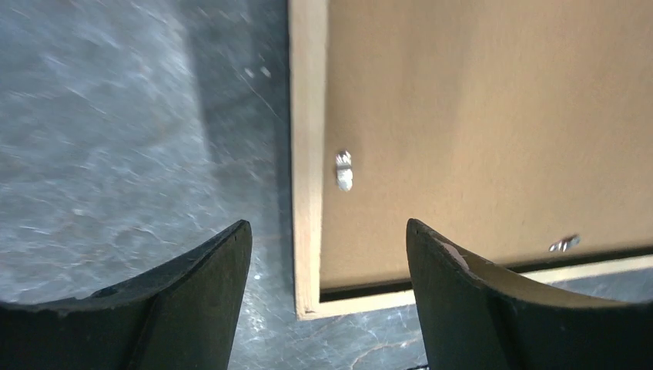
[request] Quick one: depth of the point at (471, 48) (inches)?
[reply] 6.6
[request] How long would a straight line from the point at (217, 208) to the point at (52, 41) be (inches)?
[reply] 4.0
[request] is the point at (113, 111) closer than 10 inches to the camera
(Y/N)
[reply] Y
